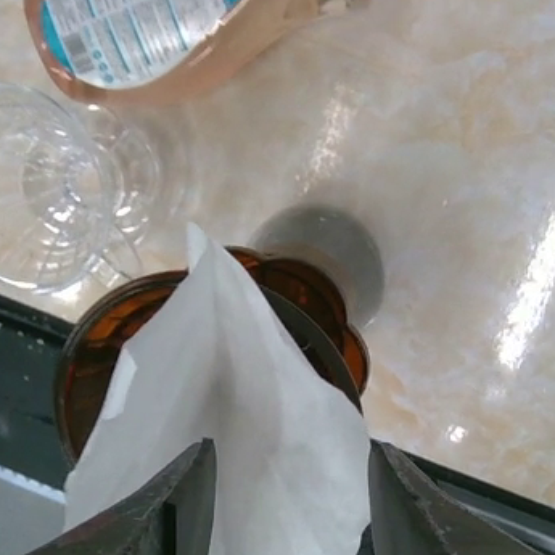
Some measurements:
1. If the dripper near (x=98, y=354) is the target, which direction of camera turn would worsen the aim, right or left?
Right.
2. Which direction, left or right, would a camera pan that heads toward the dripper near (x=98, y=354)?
Left.
